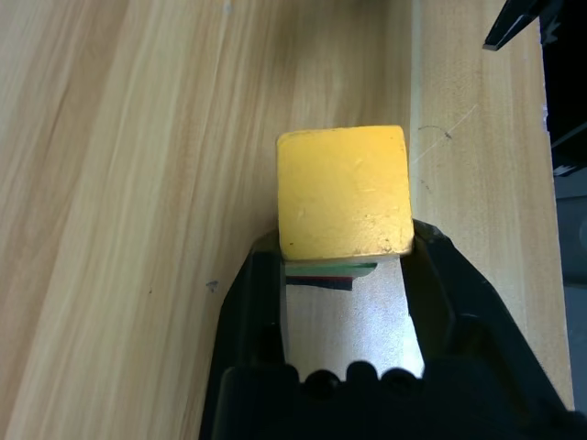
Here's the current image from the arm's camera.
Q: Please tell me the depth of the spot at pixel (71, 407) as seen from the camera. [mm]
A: 206 millimeters
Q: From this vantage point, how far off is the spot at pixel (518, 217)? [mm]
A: 228 millimeters
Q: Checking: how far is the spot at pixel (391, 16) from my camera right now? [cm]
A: 27 centimeters
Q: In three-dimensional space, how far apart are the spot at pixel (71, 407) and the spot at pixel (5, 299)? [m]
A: 0.08 meters
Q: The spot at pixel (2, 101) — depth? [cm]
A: 26 centimeters
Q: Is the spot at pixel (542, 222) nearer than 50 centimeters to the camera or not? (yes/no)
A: yes
